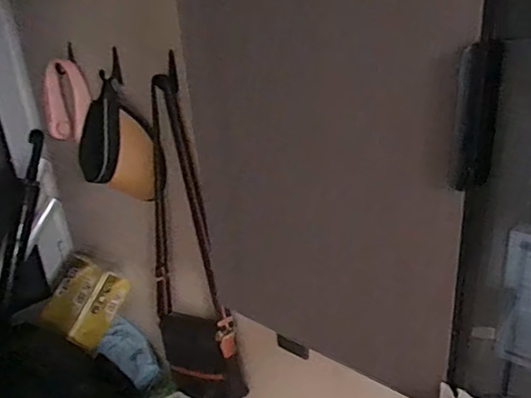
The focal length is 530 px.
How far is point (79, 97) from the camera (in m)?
1.240
